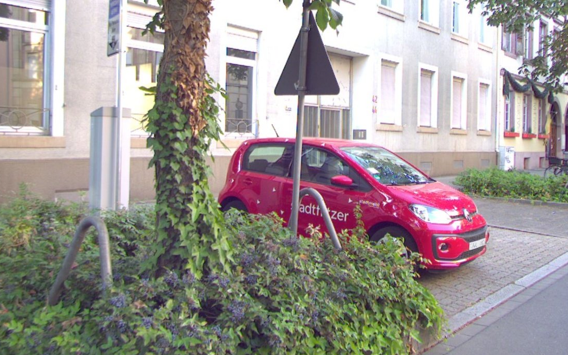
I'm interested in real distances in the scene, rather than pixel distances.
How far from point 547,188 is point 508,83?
11622 millimetres

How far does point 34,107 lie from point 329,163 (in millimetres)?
4996

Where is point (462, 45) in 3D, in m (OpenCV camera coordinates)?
(6.79, -4.87, 19.40)

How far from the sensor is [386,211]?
18.3ft

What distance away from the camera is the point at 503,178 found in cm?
1320

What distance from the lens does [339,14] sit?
10.4 feet

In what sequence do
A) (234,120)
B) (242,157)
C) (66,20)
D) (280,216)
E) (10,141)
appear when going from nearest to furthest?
(280,216), (242,157), (10,141), (66,20), (234,120)

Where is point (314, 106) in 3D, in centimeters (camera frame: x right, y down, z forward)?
(85, -190, 1425)

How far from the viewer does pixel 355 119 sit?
50.7 ft

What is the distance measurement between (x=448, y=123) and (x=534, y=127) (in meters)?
8.99

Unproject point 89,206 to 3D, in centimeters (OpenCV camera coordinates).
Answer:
(-227, 32, 602)

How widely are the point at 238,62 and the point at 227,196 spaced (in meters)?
5.00

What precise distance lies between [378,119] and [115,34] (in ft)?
25.6

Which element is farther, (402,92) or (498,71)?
(498,71)

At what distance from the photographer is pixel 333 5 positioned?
3170mm

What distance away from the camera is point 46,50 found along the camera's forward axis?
841 cm

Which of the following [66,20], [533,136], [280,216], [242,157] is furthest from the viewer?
[533,136]

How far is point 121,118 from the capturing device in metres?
34.9

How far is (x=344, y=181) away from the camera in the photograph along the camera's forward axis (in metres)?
5.88

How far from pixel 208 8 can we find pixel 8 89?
6222 millimetres

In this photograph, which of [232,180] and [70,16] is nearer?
[232,180]

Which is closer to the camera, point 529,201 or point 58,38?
point 58,38

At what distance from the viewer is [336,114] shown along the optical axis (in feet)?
52.1
